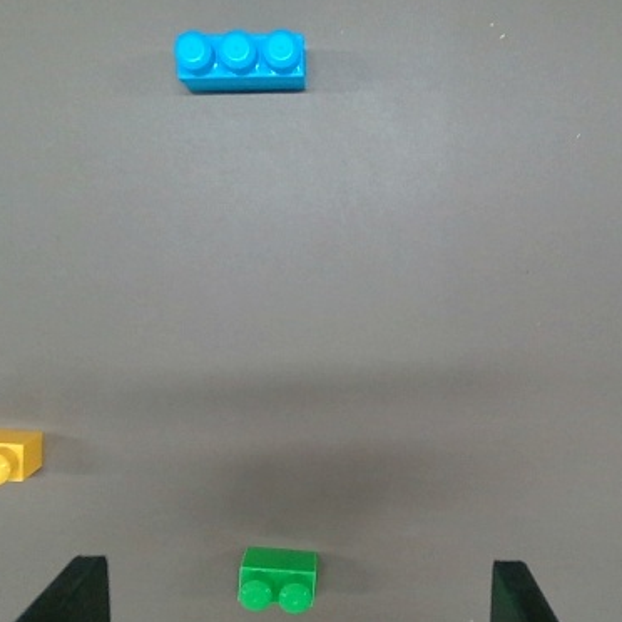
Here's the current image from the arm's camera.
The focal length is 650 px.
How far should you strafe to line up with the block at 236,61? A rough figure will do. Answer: Left: 68 millimetres
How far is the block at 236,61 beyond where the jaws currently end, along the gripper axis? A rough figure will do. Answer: Approx. 318 millimetres
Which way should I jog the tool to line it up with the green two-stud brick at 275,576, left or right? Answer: Left
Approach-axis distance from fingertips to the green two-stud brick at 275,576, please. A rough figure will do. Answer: Approx. 353 millimetres
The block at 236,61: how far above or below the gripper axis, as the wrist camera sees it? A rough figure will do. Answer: Up: 226 millimetres
